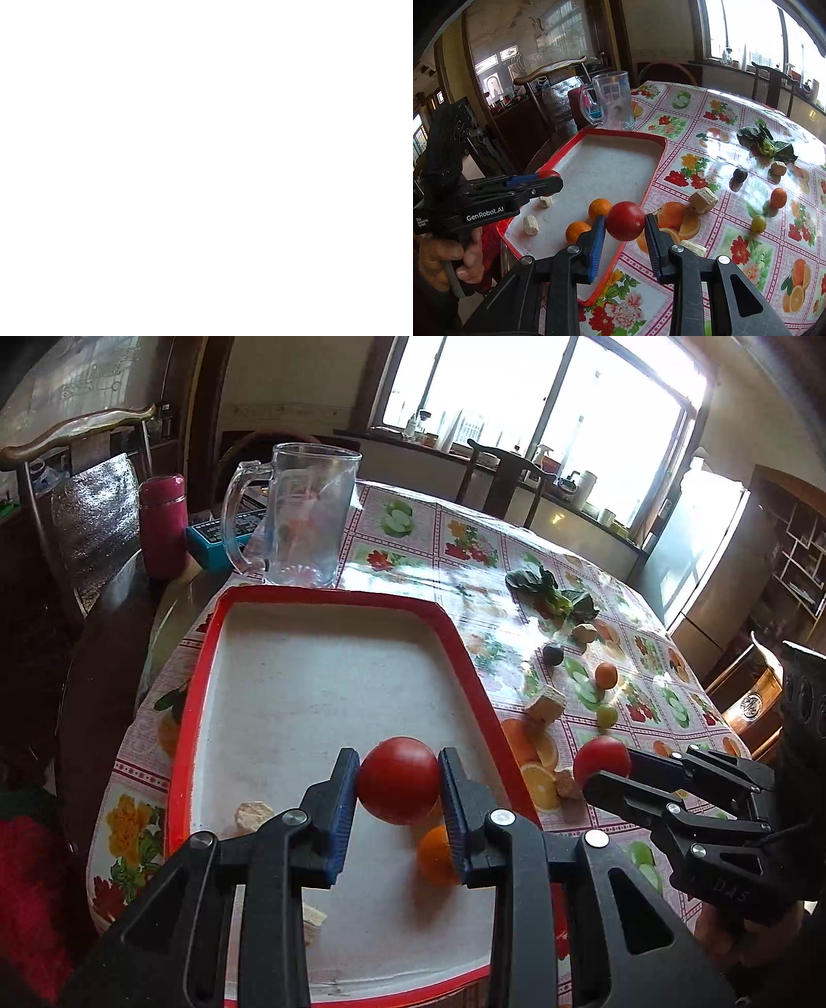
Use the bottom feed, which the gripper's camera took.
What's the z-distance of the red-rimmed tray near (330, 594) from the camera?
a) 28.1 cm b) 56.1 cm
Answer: a) 28.1 cm
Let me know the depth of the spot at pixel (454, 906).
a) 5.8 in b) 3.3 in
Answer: a) 5.8 in
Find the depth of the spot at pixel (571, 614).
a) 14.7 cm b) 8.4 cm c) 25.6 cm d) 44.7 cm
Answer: d) 44.7 cm
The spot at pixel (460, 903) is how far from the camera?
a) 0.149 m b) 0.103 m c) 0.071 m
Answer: a) 0.149 m
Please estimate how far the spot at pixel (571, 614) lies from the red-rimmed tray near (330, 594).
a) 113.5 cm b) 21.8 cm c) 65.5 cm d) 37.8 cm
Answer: d) 37.8 cm
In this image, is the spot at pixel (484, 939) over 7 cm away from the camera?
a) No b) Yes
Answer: b) Yes
